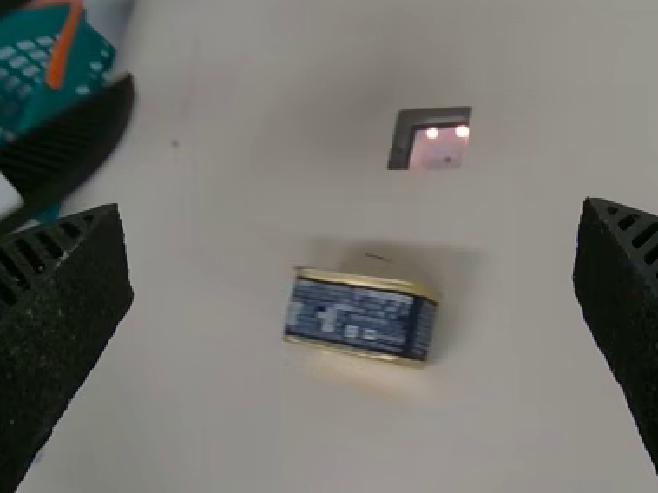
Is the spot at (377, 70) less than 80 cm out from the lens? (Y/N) Y
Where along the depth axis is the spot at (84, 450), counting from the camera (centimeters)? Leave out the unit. 59.1
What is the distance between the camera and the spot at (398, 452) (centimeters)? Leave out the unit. 44.6
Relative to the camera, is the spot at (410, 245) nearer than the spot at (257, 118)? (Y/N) Y
